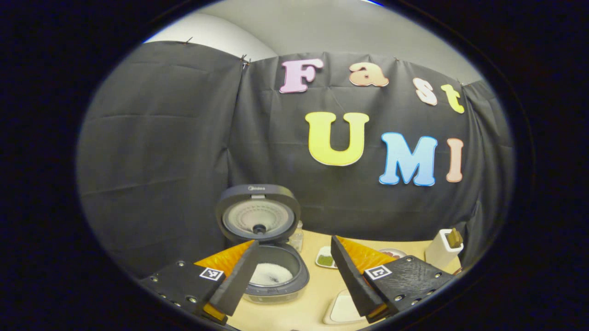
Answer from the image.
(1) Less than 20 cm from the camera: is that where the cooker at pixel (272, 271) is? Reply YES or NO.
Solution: NO
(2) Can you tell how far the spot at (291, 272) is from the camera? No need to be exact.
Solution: 39 cm
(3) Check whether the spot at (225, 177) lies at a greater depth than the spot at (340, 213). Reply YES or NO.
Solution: YES
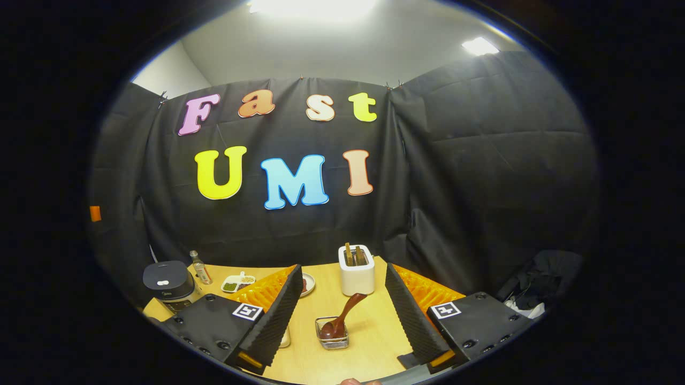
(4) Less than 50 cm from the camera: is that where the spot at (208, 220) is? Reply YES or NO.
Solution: NO
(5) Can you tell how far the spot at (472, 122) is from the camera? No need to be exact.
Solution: 65 cm
